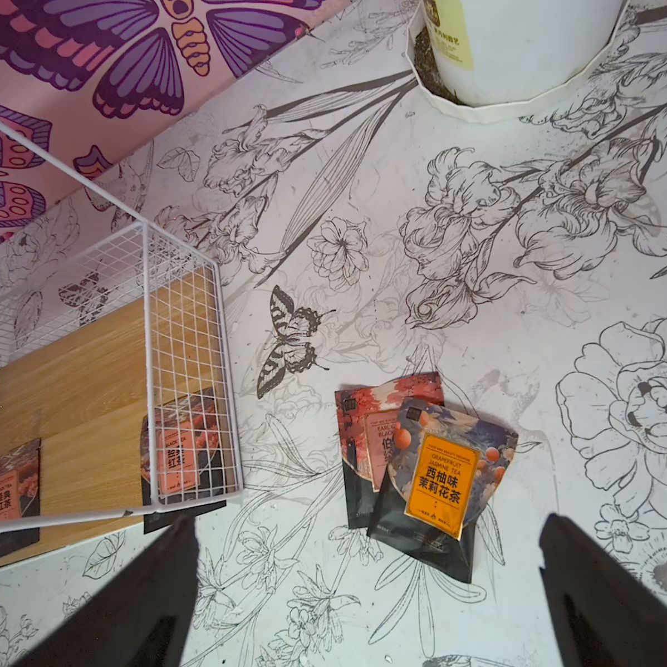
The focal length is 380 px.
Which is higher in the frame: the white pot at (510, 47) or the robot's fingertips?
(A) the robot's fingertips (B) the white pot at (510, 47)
B

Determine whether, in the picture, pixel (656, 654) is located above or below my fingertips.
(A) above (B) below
B

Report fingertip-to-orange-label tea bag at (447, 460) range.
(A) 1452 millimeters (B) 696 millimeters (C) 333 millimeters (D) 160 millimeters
D

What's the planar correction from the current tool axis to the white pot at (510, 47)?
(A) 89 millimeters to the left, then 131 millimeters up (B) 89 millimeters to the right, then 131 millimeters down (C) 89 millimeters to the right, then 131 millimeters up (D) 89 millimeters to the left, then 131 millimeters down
C

